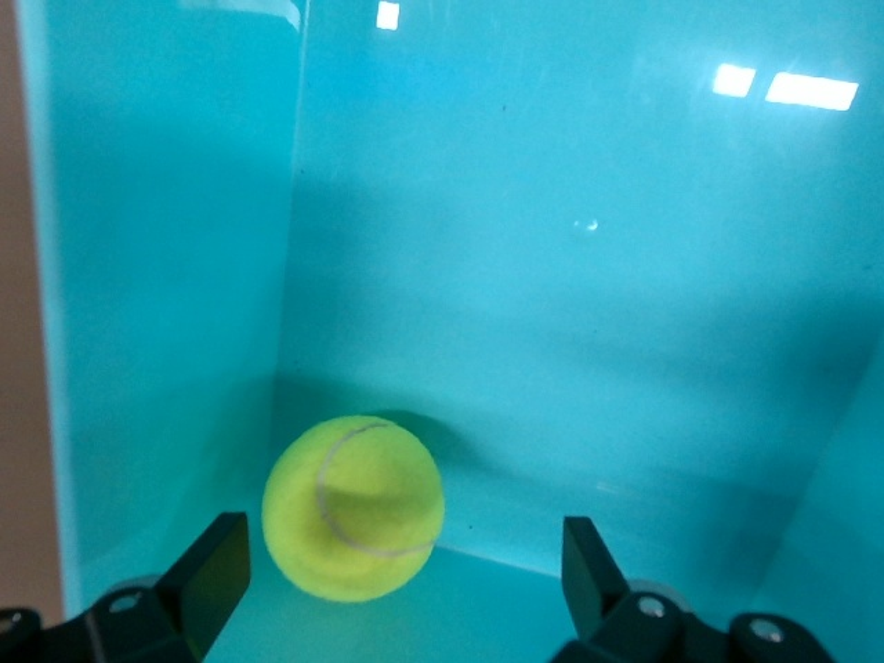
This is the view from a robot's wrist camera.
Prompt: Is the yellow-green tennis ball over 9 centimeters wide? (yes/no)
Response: no

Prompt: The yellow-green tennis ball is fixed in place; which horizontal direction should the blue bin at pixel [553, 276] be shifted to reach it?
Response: left

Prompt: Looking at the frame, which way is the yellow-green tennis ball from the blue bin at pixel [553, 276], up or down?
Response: down

